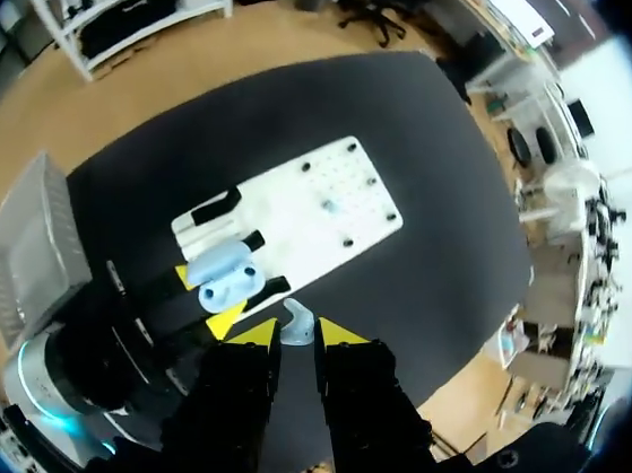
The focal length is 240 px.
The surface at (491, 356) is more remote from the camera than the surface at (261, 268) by 90.3cm.
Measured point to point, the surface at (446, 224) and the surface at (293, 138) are 29.1cm apart.
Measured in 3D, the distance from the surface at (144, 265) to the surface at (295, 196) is 23.3cm.
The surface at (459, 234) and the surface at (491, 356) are 154.3cm apart.
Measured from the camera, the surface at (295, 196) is 31.7cm away.
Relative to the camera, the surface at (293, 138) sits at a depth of 33.2cm.
